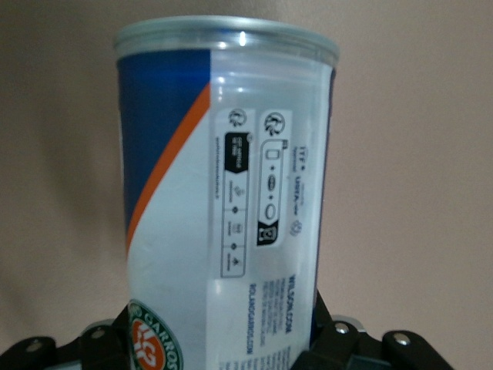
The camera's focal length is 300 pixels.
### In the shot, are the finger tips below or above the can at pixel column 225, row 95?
Below

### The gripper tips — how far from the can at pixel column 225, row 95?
Approximately 11.6 cm

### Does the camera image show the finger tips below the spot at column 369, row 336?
No

